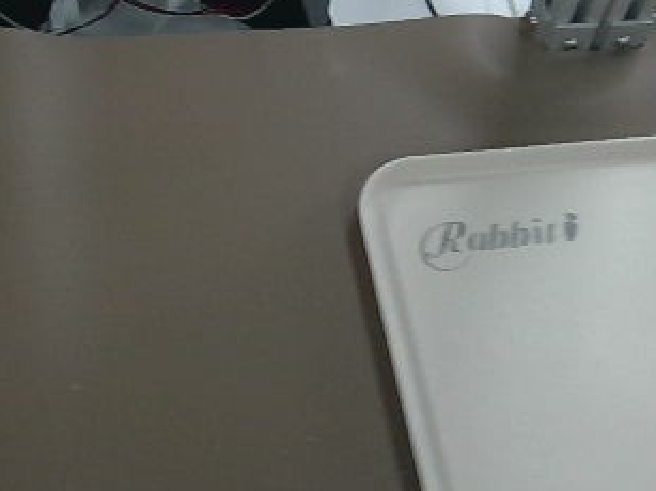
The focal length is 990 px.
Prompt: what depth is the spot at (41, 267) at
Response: 49 centimetres

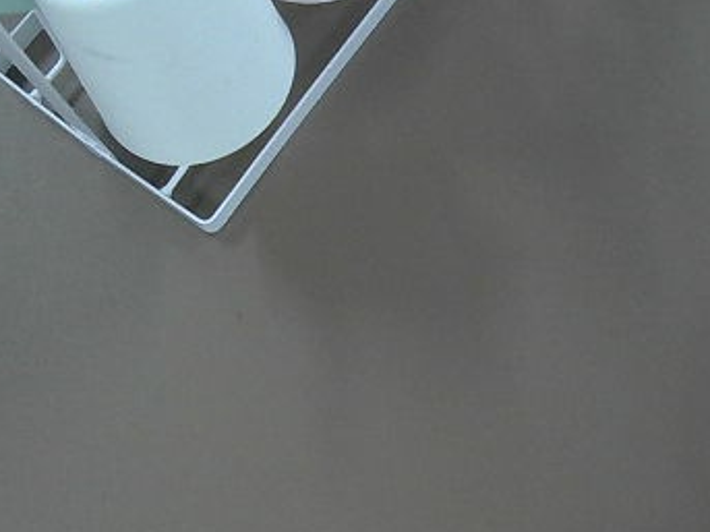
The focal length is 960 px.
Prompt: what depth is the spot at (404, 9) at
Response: 45 centimetres

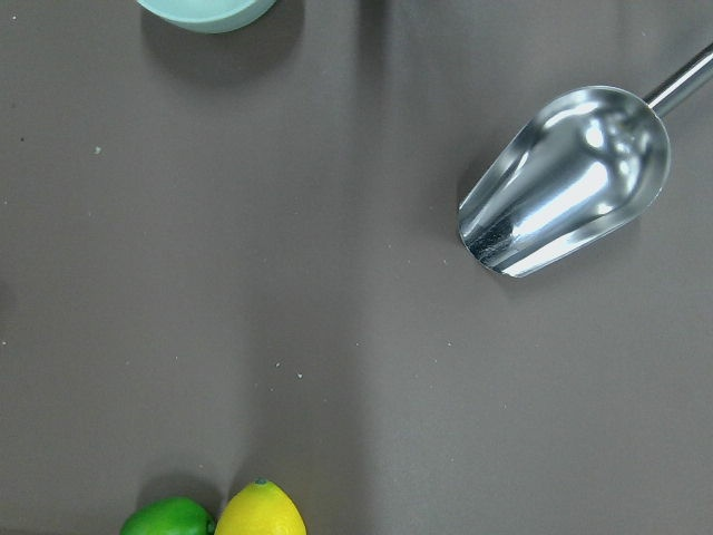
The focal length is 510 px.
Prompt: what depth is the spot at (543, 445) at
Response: 38 centimetres

